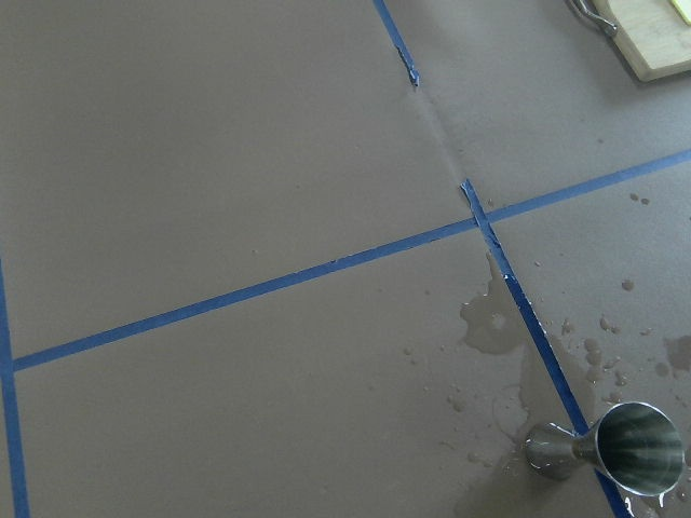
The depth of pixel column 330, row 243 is 42.9 cm.
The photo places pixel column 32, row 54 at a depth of 49.1 cm.
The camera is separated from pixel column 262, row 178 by 44.9 cm.
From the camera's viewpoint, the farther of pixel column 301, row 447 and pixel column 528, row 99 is pixel column 528, row 99.
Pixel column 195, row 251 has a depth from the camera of 42.4 cm.
